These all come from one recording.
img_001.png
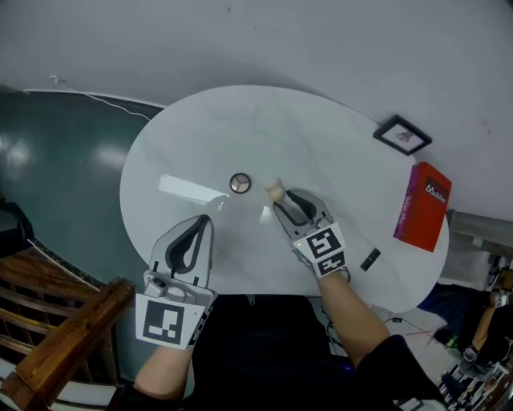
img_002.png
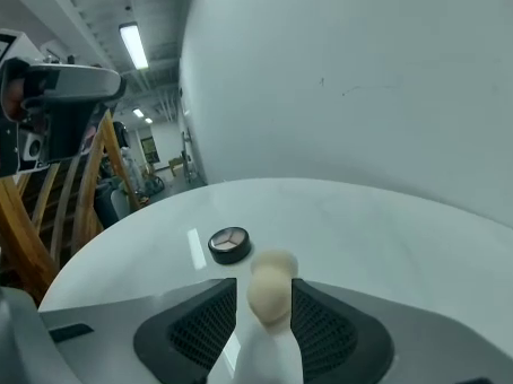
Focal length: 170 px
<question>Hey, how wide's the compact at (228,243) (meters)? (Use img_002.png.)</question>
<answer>Around 0.044 metres across.</answer>
